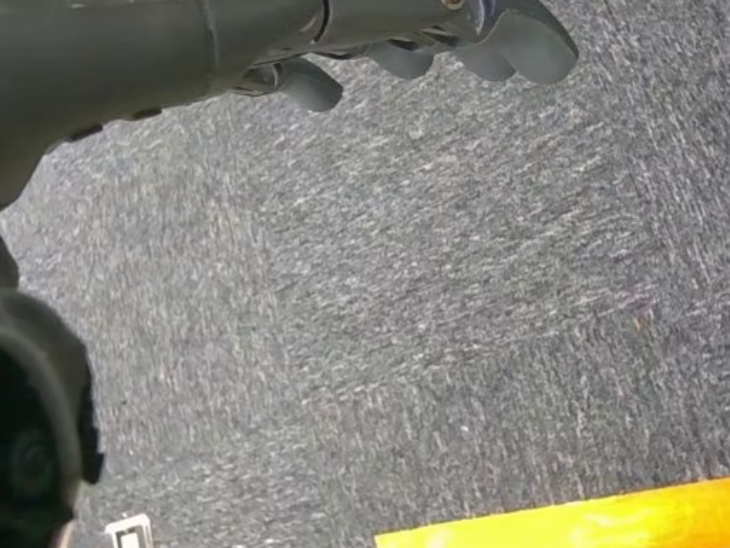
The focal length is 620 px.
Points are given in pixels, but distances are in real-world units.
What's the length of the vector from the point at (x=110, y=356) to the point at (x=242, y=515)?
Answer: 0.39 metres
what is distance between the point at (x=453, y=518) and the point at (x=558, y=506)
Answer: 0.13 metres
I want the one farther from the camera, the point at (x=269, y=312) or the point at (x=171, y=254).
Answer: The point at (x=171, y=254)
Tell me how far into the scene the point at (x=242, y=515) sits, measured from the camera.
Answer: 0.88 metres
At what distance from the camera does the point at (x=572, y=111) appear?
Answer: 0.61 metres
